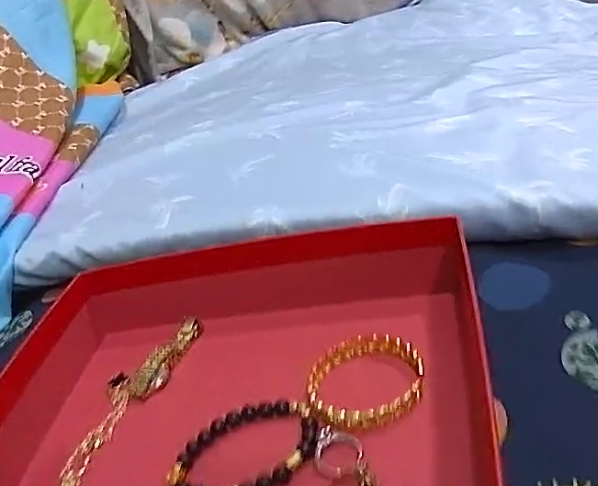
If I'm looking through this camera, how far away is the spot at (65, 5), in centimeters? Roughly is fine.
78
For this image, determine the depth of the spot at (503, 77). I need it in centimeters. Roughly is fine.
63
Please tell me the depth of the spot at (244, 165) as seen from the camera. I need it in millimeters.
493
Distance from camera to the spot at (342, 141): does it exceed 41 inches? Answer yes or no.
no
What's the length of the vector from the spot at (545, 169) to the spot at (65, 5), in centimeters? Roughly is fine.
74
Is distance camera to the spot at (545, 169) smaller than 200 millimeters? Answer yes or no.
no
